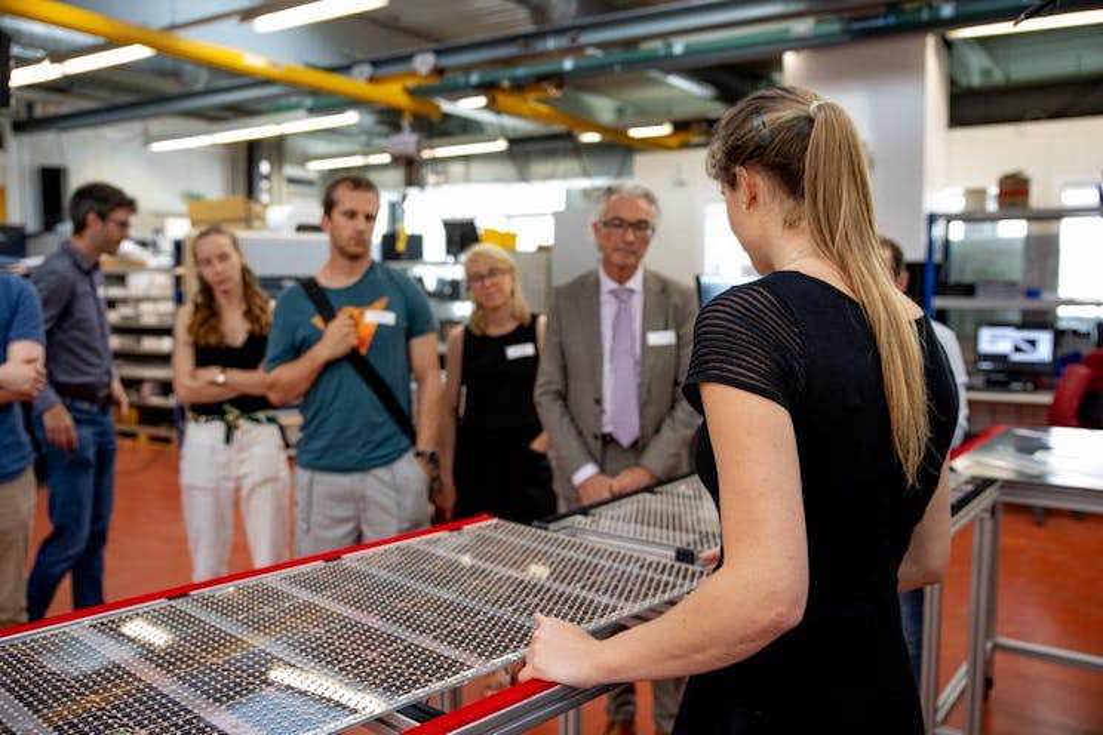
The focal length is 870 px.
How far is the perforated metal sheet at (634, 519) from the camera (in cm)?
180.0
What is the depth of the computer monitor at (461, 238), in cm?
642.2
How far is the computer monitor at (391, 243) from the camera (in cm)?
673.4
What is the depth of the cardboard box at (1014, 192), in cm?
613.3
